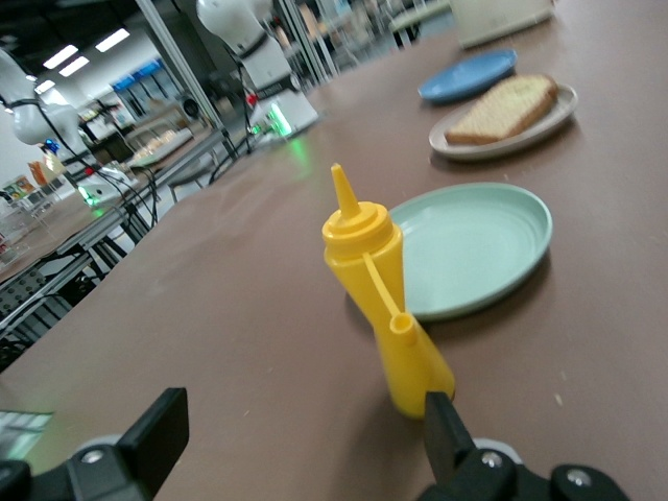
Operator: sideways offset the yellow squeeze bottle vs gripper
Robot: right by 2.3 cm
Operator: Is the plate at x=476, y=237 positioned to the left or right of the gripper in this frame?
Robot: right
Operator: Suppose you drive the end effector forward by 10 cm. Would you still come up short of the yellow squeeze bottle? Answer yes or no.
Robot: no
